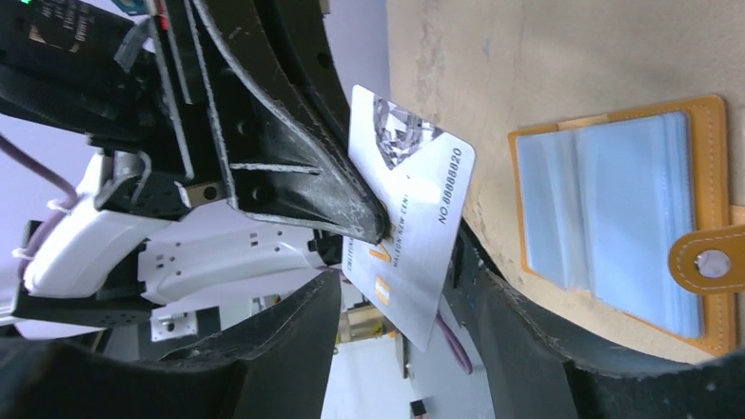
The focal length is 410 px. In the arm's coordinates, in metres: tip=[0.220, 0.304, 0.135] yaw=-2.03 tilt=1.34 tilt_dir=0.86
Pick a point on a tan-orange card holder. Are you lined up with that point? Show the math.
Tan-orange card holder: pixel (740, 230)
Going straight down, the gripper lands at: (668, 236)
Error right in the image ~ 0.027 m
Error up in the image ~ 0.022 m
Image right, in the arm's axes = (cos(yaw), sin(yaw)) = (cos(-2.03), sin(-2.03)) = (-0.443, -0.896)
Image up, in the arm's axes = (-sin(yaw), cos(yaw)) = (0.896, -0.443)
Move = error right * image right + error up * image up = 0.027 * (-0.443, -0.896) + 0.022 * (0.896, -0.443) = (0.008, -0.034) m
New position = tip + move = (0.220, 0.304) + (0.008, -0.034) = (0.228, 0.270) m
Length of the move = sqrt(0.008**2 + (-0.034)**2) = 0.035 m
Lined up (within 0.02 m)? 0.035 >= 0.02, so no
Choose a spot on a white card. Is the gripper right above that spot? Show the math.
White card: pixel (413, 160)
Going straight down, the gripper lands at: (668, 236)
Error right in the image ~ -0.002 m
Error up in the image ~ 0.047 m
Image right, in the arm's axes = (cos(yaw), sin(yaw)) = (cos(-2.03), sin(-2.03)) = (-0.443, -0.896)
Image up, in the arm's axes = (-sin(yaw), cos(yaw)) = (0.896, -0.443)
Move = error right * image right + error up * image up = -0.002 * (-0.443, -0.896) + 0.047 * (0.896, -0.443) = (0.043, -0.019) m
New position = tip + move = (0.220, 0.304) + (0.043, -0.019) = (0.263, 0.285) m
Length of the move = sqrt(0.043**2 + (-0.019)**2) = 0.047 m
Lined up (within 0.02 m)? 0.047 >= 0.02, so no
